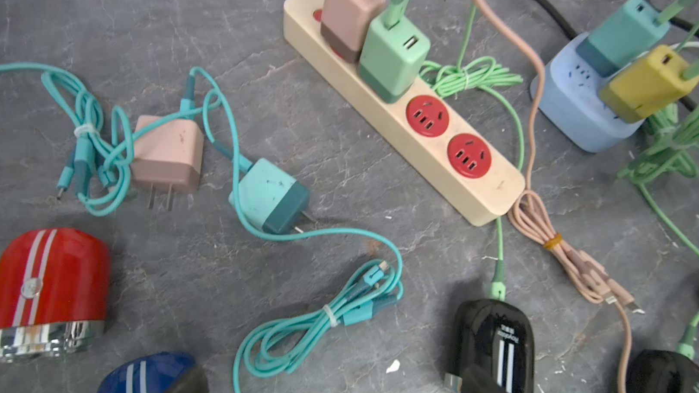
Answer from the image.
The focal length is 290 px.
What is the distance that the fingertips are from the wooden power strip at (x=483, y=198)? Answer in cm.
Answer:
Roughly 18.3 cm.
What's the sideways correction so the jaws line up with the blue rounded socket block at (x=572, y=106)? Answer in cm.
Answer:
22.3 cm right.
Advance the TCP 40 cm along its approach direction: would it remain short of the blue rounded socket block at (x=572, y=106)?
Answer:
No.
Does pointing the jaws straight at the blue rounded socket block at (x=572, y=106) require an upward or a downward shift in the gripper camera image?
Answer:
Up.
